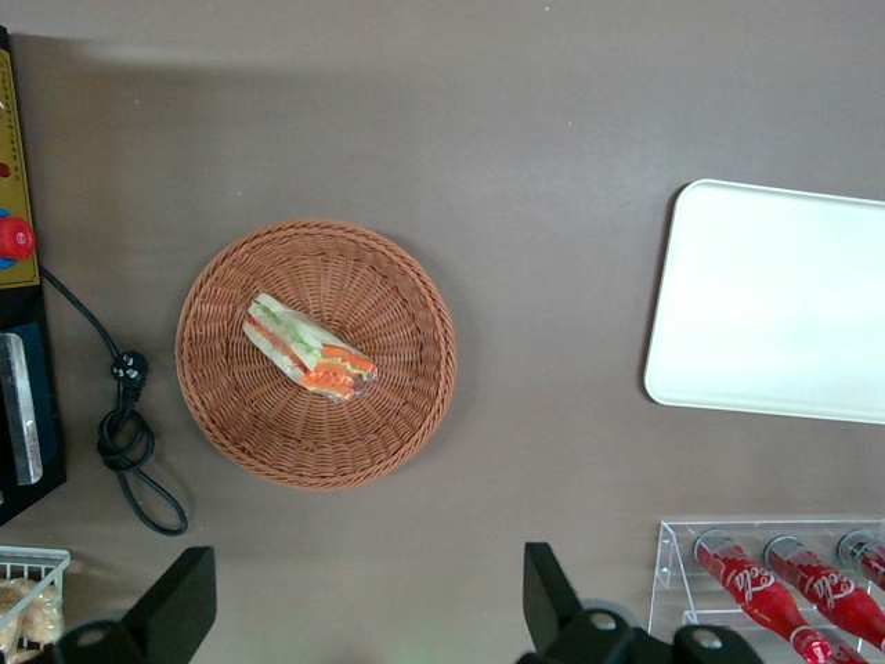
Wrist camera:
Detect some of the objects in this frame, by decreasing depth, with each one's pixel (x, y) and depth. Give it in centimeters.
1. clear plastic bin: [683, 594], 68.8 cm
2. white tray: [770, 300], 63.5 cm
3. white plastic basket: [43, 566], 61.4 cm
4. packaged bread: [42, 621], 59.7 cm
5. round wicker basket: [351, 278], 59.0 cm
6. red soda bottle: [759, 594], 57.4 cm
7. red soda bottle: [837, 596], 57.0 cm
8. black power cord: [129, 368], 56.9 cm
9. black toaster oven: [32, 461], 54.1 cm
10. wrapped sandwich: [314, 358], 49.9 cm

